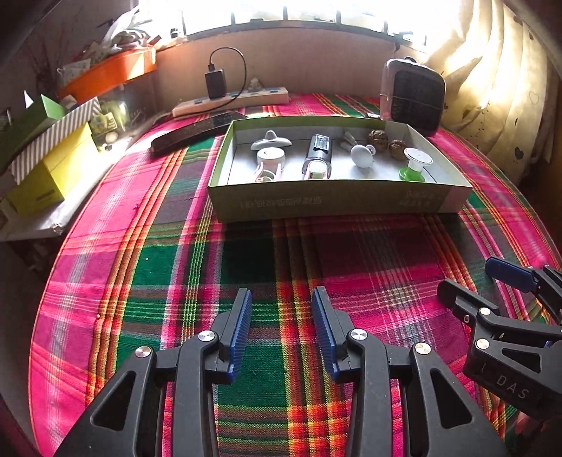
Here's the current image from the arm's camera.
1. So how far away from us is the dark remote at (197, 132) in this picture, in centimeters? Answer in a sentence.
Measured from the camera, the dark remote at (197, 132) is 28 cm away.
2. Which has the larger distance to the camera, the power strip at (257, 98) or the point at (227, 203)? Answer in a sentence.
From the camera's viewpoint, the farther of the power strip at (257, 98) and the point at (227, 203) is the power strip at (257, 98).
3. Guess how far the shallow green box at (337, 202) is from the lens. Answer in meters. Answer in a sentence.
From the viewpoint of this photo, the shallow green box at (337, 202) is 0.16 m away.
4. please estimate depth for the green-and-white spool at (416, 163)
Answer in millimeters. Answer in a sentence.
Looking through the camera, the green-and-white spool at (416, 163) is about 176 mm away.
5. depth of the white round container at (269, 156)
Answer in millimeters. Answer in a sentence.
The white round container at (269, 156) lies at roughly 195 mm from the camera.
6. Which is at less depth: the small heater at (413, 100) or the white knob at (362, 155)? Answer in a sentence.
Of the white knob at (362, 155) and the small heater at (413, 100), the one nearer the lens is the white knob.
